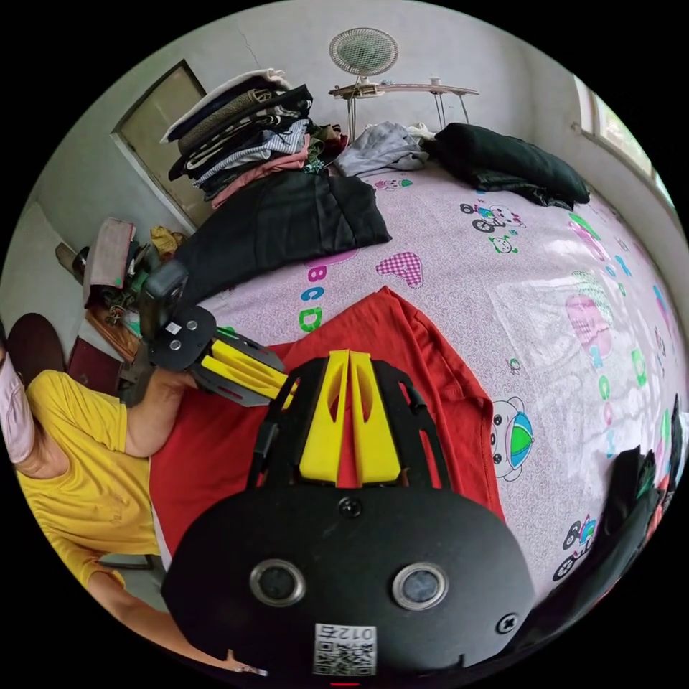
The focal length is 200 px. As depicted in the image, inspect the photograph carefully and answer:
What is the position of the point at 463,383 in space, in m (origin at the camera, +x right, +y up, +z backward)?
(0.160, -0.043, -0.245)

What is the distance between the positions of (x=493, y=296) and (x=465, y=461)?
0.283 m

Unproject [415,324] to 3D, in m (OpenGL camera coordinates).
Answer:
(0.108, 0.042, -0.298)

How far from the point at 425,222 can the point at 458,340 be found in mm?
338

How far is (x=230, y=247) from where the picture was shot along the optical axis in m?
0.431

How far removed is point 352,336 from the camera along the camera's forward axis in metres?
0.314

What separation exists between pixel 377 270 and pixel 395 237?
119 mm

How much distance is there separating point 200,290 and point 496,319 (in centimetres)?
69.5

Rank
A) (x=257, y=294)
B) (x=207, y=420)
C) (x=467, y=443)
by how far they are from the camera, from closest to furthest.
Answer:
1. (x=467, y=443)
2. (x=207, y=420)
3. (x=257, y=294)

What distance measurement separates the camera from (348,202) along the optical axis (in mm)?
433

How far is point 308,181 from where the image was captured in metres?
0.516

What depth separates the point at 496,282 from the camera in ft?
1.026

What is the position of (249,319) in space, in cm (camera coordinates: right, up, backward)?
(-21.0, 7.0, -40.7)

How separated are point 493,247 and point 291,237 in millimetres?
467

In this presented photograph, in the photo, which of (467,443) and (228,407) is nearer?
(467,443)

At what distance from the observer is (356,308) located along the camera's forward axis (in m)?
0.321

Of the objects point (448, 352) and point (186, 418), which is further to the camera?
point (186, 418)

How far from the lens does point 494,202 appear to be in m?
0.415

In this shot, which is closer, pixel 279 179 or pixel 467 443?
pixel 467 443

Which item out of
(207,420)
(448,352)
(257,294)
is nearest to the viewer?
(448,352)

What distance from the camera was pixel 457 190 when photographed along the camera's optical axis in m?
0.468

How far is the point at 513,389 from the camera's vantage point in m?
0.238

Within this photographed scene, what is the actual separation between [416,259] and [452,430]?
1.068 feet
